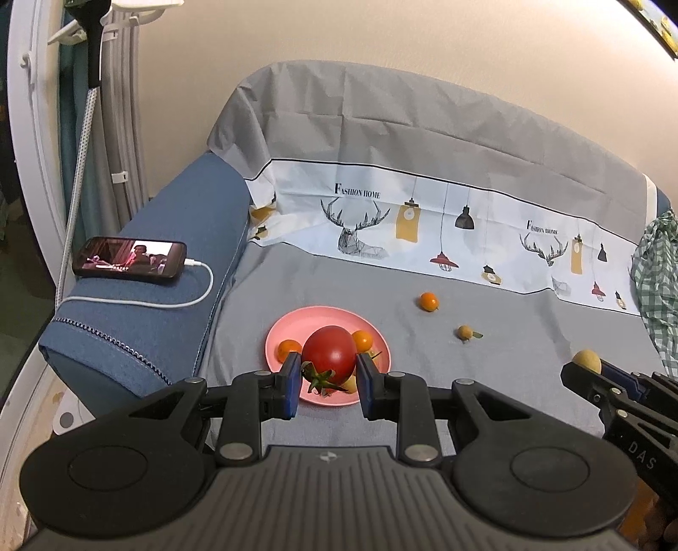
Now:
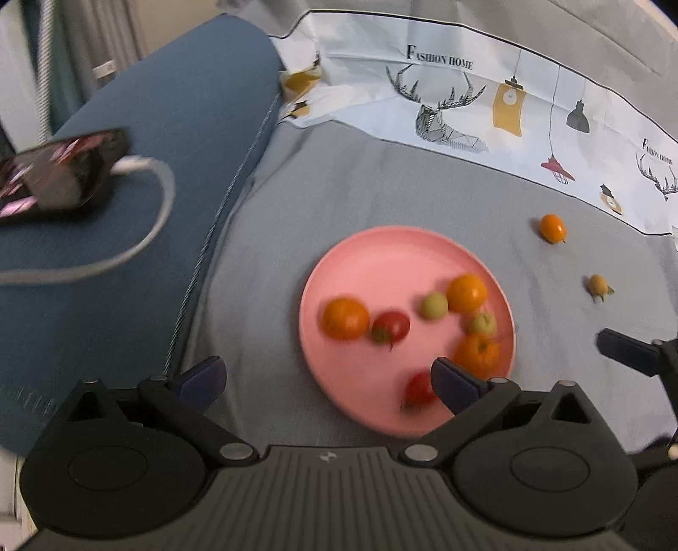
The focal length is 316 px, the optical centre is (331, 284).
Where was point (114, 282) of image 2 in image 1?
[181, 315]
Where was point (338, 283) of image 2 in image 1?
[285, 336]
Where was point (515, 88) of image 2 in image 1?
[412, 207]
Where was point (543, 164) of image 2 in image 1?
[431, 260]
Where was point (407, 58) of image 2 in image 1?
[335, 193]
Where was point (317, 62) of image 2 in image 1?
[273, 200]
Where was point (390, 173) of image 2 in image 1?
[318, 276]
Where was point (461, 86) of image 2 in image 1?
[372, 211]
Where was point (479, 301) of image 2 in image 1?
[368, 345]
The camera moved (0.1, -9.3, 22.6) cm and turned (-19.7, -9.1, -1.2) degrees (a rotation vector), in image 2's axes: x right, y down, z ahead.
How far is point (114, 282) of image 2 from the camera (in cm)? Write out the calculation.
In image 1: (181, 315)
Lens distortion: too large to triangulate
Depth by eye ≈ 15.7 cm
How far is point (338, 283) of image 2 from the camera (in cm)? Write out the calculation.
In image 1: (285, 336)
Lens distortion: small
Without the rotation = (285, 336) rotated by (19.7, 9.1, 1.2) degrees = (336, 226)
Shift in y = 226 - 283 = -57 px
Pixels from centre = 226 - 284 = -58 px
Depth = (focal length · move down - pixels from centre · move ahead) / shift = (316 · (-9.3) - (-58) · 22.6) / (-57) = (-2938.8 - (-1310.8)) / (-57) = -1628 / (-57) = 28.6 cm
